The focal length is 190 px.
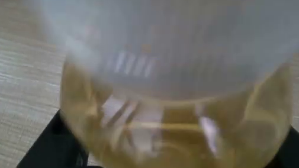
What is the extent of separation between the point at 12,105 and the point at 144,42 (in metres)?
0.156

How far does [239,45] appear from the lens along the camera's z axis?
209 millimetres

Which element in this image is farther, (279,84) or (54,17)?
(54,17)

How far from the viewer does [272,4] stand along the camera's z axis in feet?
0.707

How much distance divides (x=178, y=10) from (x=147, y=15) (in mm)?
33

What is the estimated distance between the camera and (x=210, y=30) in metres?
0.211

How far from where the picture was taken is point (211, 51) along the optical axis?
0.207 m

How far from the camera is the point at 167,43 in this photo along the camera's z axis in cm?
21.0

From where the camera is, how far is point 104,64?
0.669ft

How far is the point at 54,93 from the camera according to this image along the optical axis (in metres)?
0.201

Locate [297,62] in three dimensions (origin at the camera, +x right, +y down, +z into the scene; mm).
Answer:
(150, -22, 201)

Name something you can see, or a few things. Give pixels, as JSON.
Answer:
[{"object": "yellow bottle", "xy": [177, 125]}]

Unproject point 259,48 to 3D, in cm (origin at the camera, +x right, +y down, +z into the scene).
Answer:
(11.7, -3.8, 21.0)

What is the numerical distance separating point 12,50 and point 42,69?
54mm

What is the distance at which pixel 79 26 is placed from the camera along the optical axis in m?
0.220
